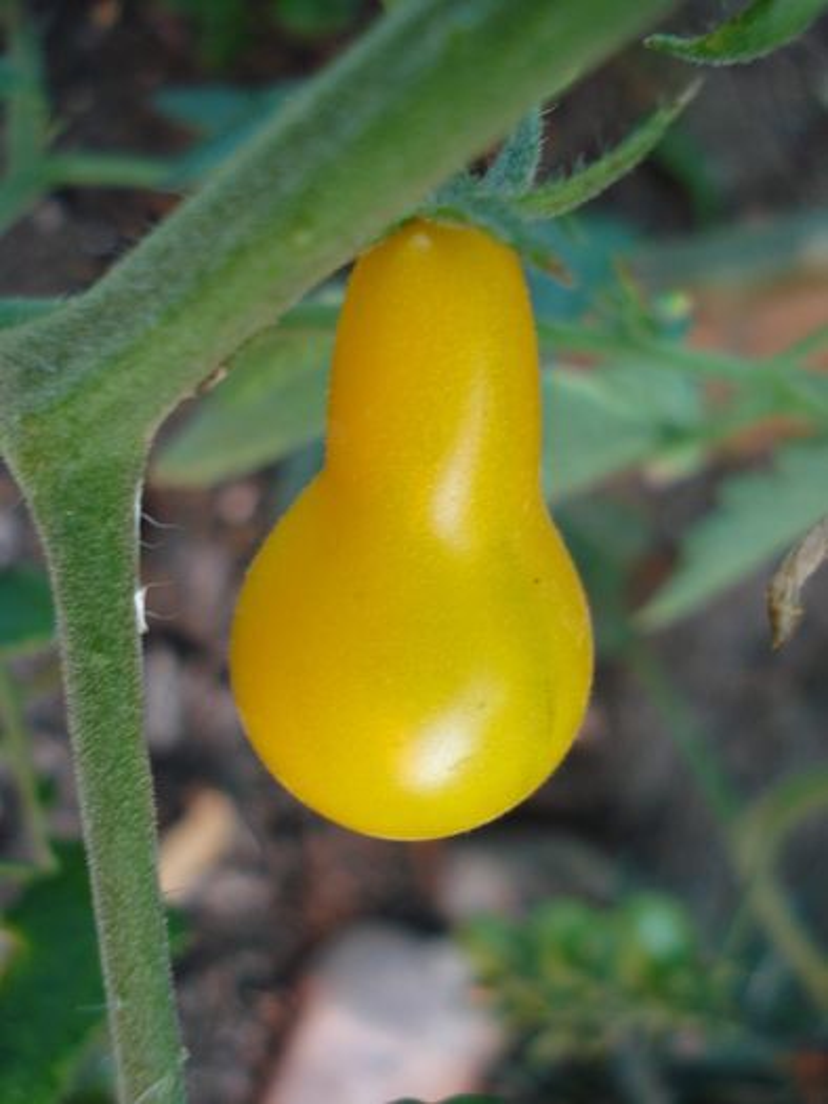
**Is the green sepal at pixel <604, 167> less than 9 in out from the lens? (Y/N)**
Y.

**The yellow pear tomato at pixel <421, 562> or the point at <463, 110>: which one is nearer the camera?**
The point at <463, 110>.

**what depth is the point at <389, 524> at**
5.2 in.

